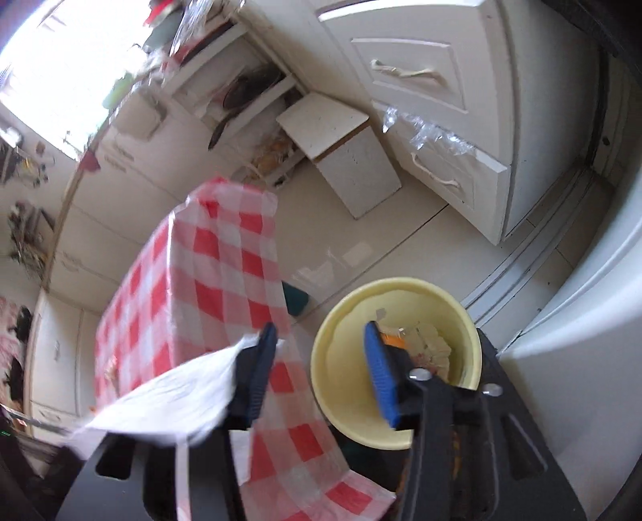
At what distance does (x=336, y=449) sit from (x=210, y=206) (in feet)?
1.681

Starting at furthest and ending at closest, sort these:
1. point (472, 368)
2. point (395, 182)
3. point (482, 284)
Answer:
point (395, 182) > point (482, 284) > point (472, 368)

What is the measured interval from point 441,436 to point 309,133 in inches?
25.79

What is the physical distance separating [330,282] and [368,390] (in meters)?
0.342

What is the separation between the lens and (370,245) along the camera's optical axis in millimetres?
657

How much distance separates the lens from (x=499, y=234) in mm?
377

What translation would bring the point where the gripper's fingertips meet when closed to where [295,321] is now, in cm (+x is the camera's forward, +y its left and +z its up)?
(55.2, 7.1, -11.4)

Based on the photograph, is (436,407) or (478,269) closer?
(436,407)

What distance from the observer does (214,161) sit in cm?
100.4

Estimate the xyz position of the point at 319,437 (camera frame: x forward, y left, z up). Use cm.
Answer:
(32.7, 0.3, -27.1)

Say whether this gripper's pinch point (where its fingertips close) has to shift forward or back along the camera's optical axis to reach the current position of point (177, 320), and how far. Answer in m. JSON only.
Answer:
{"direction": "forward", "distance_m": 0.123}

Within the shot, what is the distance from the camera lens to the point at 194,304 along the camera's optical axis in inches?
11.64

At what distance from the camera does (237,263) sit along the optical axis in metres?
0.443

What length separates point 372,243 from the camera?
655 millimetres

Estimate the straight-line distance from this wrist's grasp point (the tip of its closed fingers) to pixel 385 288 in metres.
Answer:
0.209

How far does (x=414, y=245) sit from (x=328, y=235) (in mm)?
265

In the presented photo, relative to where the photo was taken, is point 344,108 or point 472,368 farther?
point 344,108

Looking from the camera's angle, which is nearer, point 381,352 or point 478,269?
point 381,352

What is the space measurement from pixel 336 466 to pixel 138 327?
0.385 m

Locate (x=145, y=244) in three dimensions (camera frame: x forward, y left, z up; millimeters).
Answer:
(1119, 983, 132)

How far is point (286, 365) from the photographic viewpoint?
39.0 centimetres

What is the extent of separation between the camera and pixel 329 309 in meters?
0.643

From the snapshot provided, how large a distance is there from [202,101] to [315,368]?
101.0 cm

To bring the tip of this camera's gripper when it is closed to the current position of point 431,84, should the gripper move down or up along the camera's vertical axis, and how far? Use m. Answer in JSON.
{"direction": "up", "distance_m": 0.289}

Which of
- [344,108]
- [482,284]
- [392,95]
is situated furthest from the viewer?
[344,108]

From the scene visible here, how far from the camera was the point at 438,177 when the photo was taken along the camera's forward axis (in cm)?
43.8

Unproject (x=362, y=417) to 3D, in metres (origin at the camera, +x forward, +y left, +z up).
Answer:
(0.299, -0.059, -0.210)
